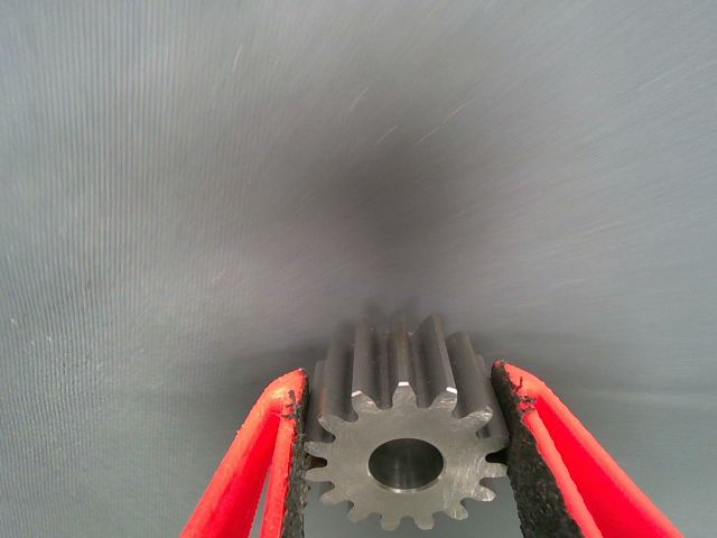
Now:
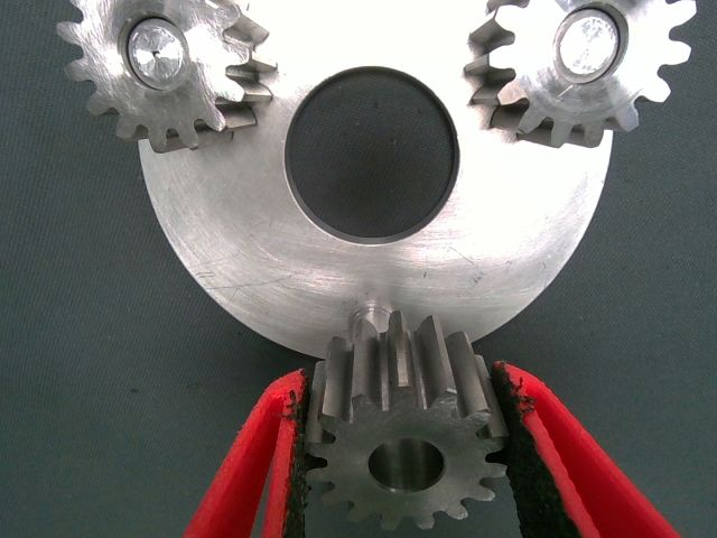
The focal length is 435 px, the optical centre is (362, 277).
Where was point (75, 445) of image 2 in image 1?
out of view
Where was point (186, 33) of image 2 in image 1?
out of view
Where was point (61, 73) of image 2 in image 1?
out of view
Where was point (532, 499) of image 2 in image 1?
on the gripper
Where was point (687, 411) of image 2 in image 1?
out of view
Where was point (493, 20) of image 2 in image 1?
out of view
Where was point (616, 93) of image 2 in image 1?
out of view
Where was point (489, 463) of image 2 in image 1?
on the gripper
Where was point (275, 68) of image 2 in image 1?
out of view
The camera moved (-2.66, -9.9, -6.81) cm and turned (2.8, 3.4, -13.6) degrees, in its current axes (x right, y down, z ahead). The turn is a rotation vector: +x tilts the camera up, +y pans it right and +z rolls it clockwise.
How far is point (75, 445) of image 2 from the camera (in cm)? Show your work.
In image 1: out of view, so can't triangulate
Estimated depth ≈ 17.1 cm
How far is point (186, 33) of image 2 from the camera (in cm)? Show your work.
In image 1: out of view, so can't triangulate
Estimated depth ≈ 8.8 cm
